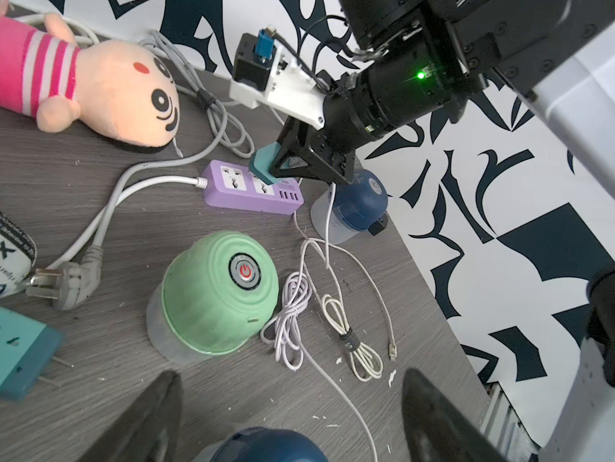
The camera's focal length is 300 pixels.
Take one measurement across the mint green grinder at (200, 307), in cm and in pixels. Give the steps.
Physical span ≈ 12.4 cm
Endpoints: (154, 347), (267, 252)
Span in pixels = √((267 - 154)² + (347 - 252)²) = 148 px
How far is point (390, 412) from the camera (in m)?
0.414
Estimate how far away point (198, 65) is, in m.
0.564
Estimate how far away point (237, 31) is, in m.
0.545
